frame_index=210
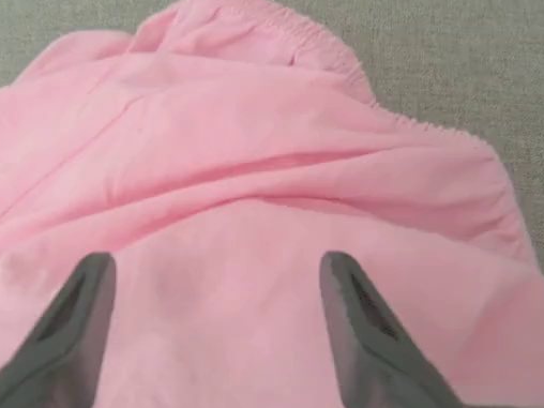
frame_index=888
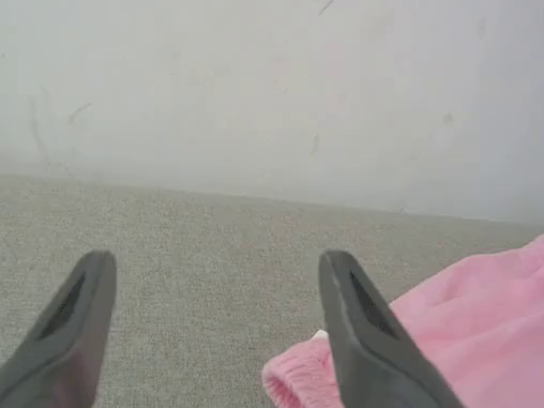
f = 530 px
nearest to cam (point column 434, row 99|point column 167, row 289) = point column 167, row 289
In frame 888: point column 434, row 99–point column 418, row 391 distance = 49.2 centimeters
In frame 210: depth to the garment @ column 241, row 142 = 15.2 centimeters
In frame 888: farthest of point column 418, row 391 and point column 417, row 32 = point column 417, row 32
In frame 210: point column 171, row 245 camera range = 13.8 centimeters
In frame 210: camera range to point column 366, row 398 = 7.9 centimeters
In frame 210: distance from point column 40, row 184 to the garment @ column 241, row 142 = 6.8 centimeters
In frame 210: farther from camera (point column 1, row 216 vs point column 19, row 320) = point column 1, row 216
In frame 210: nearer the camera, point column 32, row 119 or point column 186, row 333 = point column 186, row 333
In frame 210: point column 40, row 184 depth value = 16.5 centimeters
